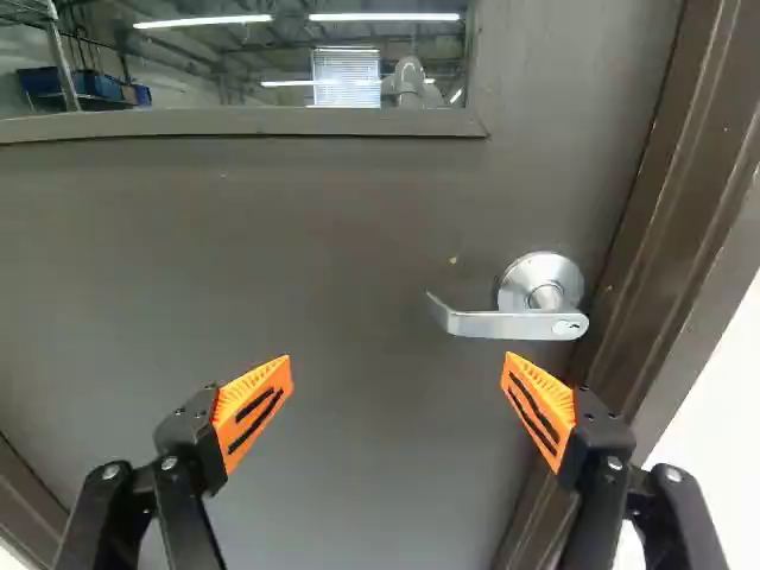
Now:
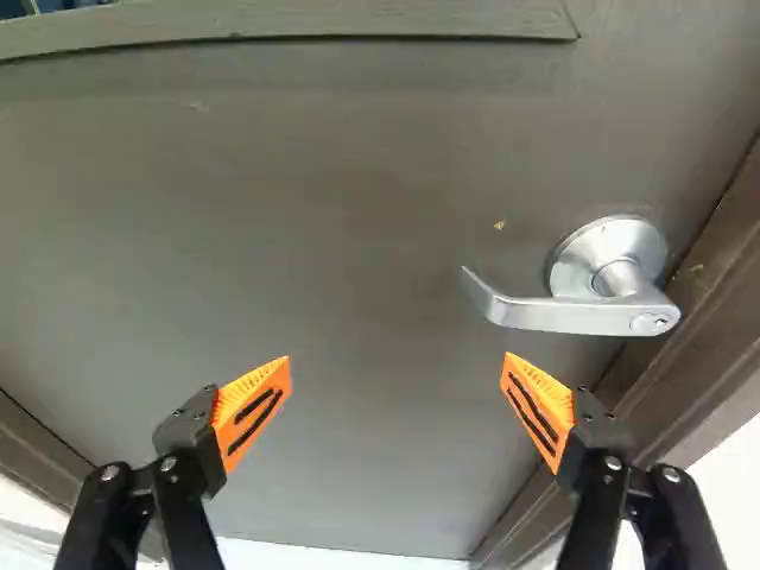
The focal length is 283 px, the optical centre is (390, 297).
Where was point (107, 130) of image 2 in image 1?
[151, 193]
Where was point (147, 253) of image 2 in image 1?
[167, 289]
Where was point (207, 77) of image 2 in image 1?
[233, 159]
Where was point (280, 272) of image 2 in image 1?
[278, 303]
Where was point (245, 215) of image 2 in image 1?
[253, 257]
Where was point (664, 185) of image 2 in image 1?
[569, 229]
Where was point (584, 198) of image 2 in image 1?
[513, 240]
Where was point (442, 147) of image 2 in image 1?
[404, 206]
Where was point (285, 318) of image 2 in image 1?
[280, 345]
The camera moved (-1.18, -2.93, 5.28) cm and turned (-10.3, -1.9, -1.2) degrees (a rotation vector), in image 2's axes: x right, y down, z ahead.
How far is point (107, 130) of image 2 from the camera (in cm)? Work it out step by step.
Match in image 1: (151, 193)
Lens distortion: too large to triangulate
Depth ≈ 19.6 cm
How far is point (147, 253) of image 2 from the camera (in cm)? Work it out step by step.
Match in image 1: (167, 289)
Lens distortion: small
Corrected for the turn = (167, 289) rotated by (10.3, 1.9, 1.2) degrees = (178, 234)
Shift in x = 178 − 147 = 31 px
Pixels from centre = 178 − 390 = -212 px
Depth = (focal length × move right − pixels from centre × move ahead) ÷ shift = (283 × (-1.18) − (-212) × 5.28) ÷ 31 = (-333.94 − (-1119.36)) ÷ 31 = 785.42 ÷ 31 = 25.3 cm
